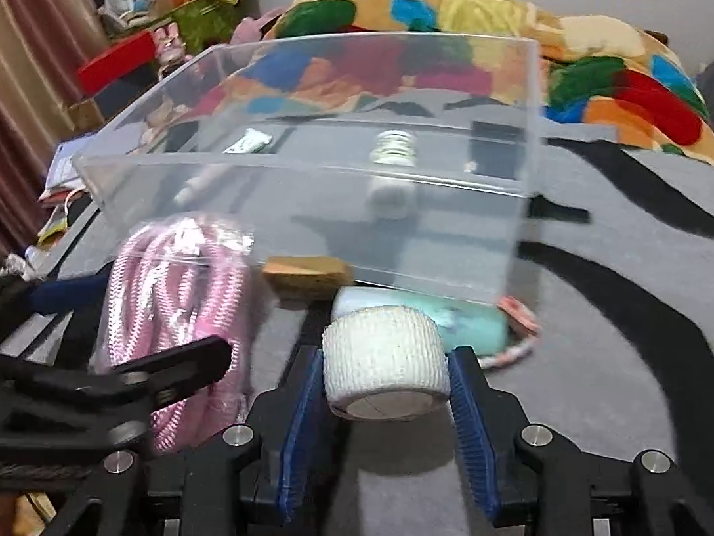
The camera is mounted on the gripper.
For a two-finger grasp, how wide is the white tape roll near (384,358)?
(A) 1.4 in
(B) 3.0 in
A
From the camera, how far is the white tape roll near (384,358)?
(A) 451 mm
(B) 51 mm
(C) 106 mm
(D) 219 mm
C
